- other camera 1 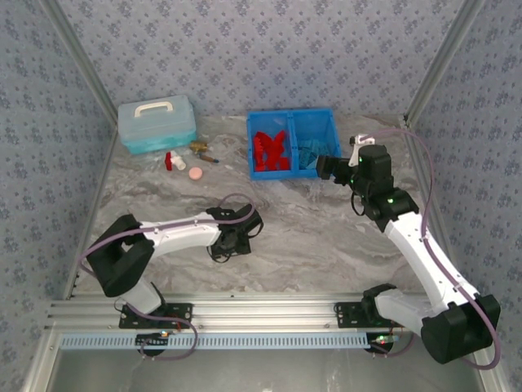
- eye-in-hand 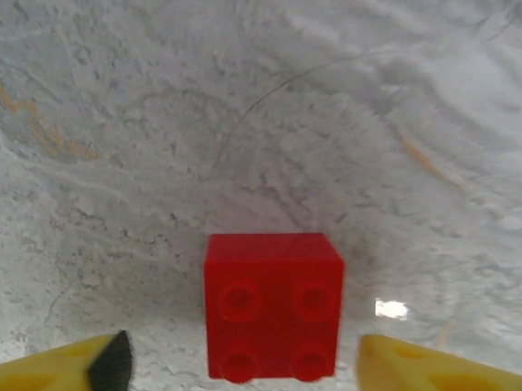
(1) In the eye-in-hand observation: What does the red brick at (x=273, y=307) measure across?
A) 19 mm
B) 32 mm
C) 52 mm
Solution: B
